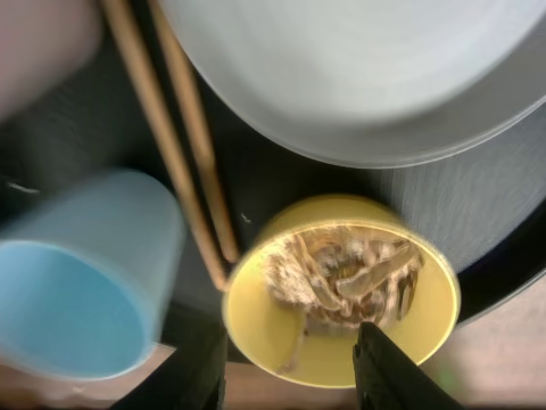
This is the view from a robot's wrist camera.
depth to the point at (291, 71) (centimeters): 17.5
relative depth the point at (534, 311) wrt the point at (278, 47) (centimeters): 8.0
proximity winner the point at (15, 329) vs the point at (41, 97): point at (15, 329)
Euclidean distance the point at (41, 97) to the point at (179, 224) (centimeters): 9.5
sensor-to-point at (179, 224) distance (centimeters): 21.0
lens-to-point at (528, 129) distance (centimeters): 18.0
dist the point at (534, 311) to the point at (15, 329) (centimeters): 31.0
